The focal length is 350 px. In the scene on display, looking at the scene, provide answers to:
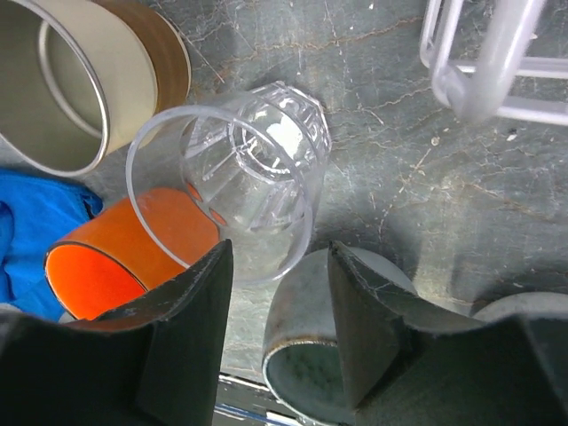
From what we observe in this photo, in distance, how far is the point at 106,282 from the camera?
0.253 metres

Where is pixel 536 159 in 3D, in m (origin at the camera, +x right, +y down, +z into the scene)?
(0.132, -0.029, 0.178)

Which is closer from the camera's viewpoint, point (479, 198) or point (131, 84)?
point (131, 84)

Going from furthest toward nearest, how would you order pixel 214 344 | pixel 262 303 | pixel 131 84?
pixel 262 303
pixel 131 84
pixel 214 344

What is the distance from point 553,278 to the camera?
209 mm

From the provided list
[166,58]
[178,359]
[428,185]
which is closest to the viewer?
[178,359]

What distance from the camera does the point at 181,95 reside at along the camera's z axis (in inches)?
8.09

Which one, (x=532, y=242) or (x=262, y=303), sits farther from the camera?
(x=262, y=303)

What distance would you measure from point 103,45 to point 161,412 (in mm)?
143

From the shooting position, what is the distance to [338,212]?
231 mm

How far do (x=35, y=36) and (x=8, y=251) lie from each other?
11.26 inches

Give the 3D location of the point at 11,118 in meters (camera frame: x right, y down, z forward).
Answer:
(-0.137, -0.048, 0.172)

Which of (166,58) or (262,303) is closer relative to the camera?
(166,58)

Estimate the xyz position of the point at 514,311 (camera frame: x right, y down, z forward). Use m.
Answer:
(0.130, 0.055, 0.193)

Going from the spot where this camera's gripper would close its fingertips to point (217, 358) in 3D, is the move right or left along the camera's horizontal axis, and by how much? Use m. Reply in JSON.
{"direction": "left", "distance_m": 0.020}

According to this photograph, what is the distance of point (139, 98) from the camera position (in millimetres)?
164

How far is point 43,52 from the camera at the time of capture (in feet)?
0.602

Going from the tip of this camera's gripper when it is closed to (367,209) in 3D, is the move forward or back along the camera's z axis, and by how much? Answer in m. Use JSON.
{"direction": "forward", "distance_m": 0.074}

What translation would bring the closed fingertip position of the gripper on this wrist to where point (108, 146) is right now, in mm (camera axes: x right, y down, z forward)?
(-77, -47, 6)

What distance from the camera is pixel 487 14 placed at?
0.155 m

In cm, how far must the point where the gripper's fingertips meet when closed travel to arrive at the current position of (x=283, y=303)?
6.1

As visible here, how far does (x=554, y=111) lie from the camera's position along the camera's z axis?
7.4 centimetres

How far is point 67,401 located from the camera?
0.135 feet

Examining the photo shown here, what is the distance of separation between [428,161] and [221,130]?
126mm

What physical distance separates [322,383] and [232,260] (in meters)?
0.129

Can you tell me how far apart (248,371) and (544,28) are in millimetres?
359
